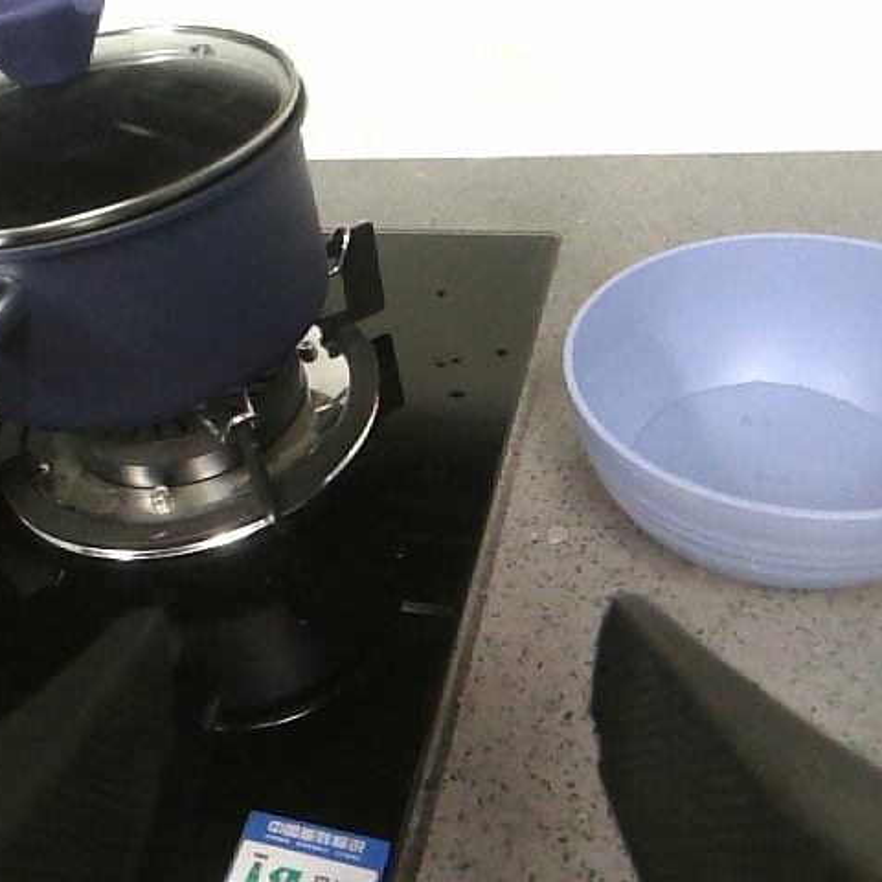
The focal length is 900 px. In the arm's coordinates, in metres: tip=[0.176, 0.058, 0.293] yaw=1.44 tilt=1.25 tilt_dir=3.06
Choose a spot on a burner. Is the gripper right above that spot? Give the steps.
Burner: at (190, 486)
Going straight down, the gripper lands: below the image
Gap right in the image ≈ -0.108 m
Gap up in the image ≈ 0.208 m
Image right, in the arm's axes = (cos(yaw), sin(yaw)) = (cos(1.44), sin(1.44)) = (0.130, 0.991)
Image up, in the arm's axes = (-sin(yaw), cos(yaw)) = (-0.991, 0.130)
Move = gap right × image right + gap up × image up = -0.108 × (0.130, 0.991) + 0.208 × (-0.991, 0.130) = (-0.220, -0.080) m
Target = tip + move = (0.176, 0.058) + (-0.220, -0.080) = (-0.044, -0.022) m
Distance to move = √((-0.220)² + (-0.080)²) = 0.234 m
Lined up (within 0.02 m)? 0.234 ≥ 0.02, so no
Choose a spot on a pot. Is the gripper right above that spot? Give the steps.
Pot: at (100, 237)
Going straight down, the gripper lands: below the image
Gap right in the image ≈ -0.091 m
Gap up in the image ≈ 0.185 m
Image right, in the arm's axes = (cos(yaw), sin(yaw)) = (cos(1.44), sin(1.44)) = (0.130, 0.991)
Image up, in the arm's axes = (-sin(yaw), cos(yaw)) = (-0.991, 0.130)
Move = gap right × image right + gap up × image up = -0.091 × (0.130, 0.991) + 0.185 × (-0.991, 0.130) = (-0.195, -0.066) m
Target = tip + move = (0.176, 0.058) + (-0.195, -0.066) = (-0.019, -0.008) m
Distance to move = √((-0.195)² + (-0.066)²) = 0.206 m
Lined up (within 0.02 m)? 0.206 ≥ 0.02, so no
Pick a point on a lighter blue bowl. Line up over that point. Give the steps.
Lighter blue bowl: at (770, 386)
Going straight down, the gripper lands: below the image
Gap right in the image ≈ 0.138 m
Gap up in the image ≈ 0.227 m
Image right, in the arm's axes = (cos(yaw), sin(yaw)) = (cos(1.44), sin(1.44)) = (0.130, 0.991)
Image up, in the arm's axes = (-sin(yaw), cos(yaw)) = (-0.991, 0.130)
Move = gap right × image right + gap up × image up = 0.138 × (0.130, 0.991) + 0.227 × (-0.991, 0.130) = (-0.207, 0.166) m
Target = tip + move = (0.176, 0.058) + (-0.207, 0.166) = (-0.031, 0.224) m
Distance to move = √((-0.207)² + 0.166²) = 0.265 m
Lined up to begin with (within 0.02 m)? 0.265 ≥ 0.02, so no
